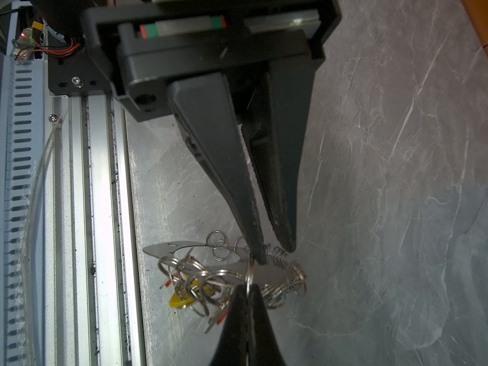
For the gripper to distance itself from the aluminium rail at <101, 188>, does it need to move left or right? right
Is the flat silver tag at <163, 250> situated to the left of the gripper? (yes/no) Yes
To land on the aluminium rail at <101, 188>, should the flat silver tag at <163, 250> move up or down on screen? up
